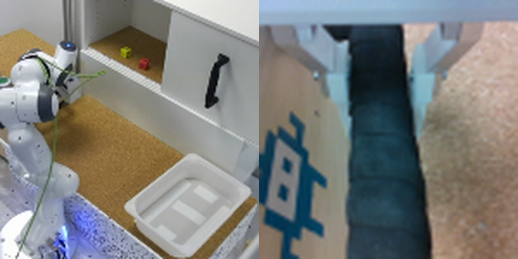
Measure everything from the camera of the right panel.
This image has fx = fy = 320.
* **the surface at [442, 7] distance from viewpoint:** 8.4cm
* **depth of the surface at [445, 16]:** 8.5cm
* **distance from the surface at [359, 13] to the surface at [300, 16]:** 1.5cm
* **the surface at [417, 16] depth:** 8.4cm
